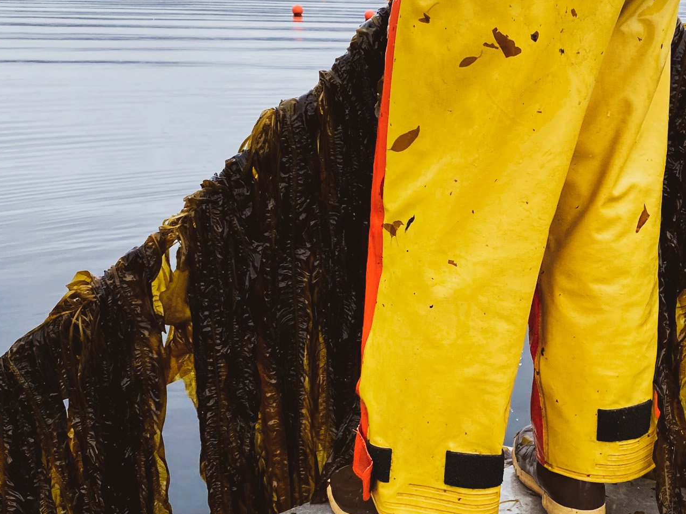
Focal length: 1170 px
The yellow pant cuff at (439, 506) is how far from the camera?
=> 1.87m.
